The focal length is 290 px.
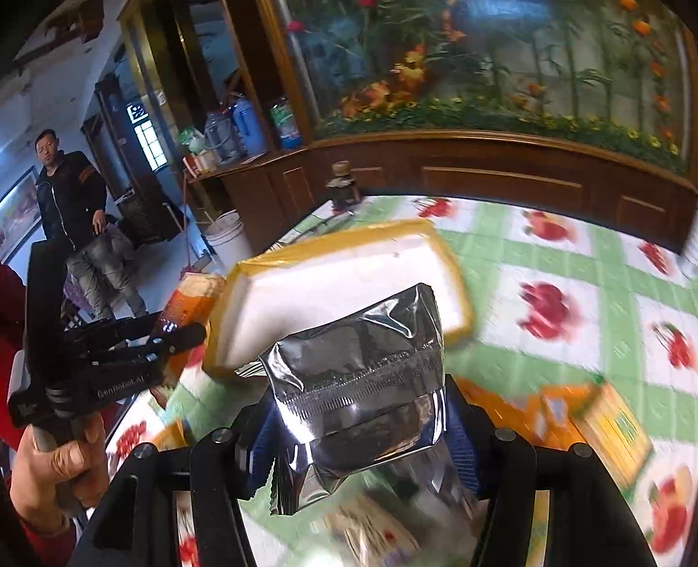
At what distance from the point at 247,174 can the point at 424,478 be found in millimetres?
1563

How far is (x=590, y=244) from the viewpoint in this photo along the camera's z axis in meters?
0.32

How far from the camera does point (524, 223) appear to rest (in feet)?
1.27

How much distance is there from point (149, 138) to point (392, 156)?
500.6 cm

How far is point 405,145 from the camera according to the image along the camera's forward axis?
1084 millimetres

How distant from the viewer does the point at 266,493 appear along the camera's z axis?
0.20 metres

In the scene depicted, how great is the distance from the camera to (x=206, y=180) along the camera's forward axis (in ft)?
5.88

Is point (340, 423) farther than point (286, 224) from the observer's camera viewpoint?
No

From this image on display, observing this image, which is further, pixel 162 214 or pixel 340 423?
pixel 162 214

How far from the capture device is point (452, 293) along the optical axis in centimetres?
30.4

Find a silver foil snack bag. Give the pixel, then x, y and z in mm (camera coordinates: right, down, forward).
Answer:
(363, 371), at (5, 33, 103)

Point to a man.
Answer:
(75, 208)

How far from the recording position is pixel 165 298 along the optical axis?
2.07 m

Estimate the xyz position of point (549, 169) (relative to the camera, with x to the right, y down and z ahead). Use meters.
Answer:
(0.751, -0.451, 0.825)

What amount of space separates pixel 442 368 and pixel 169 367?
191 mm

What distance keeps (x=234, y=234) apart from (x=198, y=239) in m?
0.87

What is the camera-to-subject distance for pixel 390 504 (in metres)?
0.17

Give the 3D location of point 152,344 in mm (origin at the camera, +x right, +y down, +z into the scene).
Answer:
(-134, 38, 157)

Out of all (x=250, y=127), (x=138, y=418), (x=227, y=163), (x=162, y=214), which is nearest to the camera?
(x=138, y=418)
